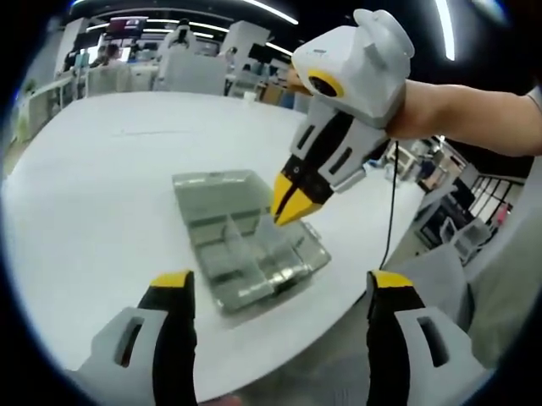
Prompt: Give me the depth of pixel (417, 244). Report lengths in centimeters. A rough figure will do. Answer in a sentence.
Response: Pixel (417, 244) sits 205 cm from the camera.

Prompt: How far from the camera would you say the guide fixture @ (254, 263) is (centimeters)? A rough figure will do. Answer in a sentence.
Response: From the look of it, the guide fixture @ (254, 263) is 18 cm from the camera.

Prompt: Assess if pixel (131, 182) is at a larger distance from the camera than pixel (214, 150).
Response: No.

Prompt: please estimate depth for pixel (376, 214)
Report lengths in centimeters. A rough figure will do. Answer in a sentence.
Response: Pixel (376, 214) has a depth from the camera of 50 cm.

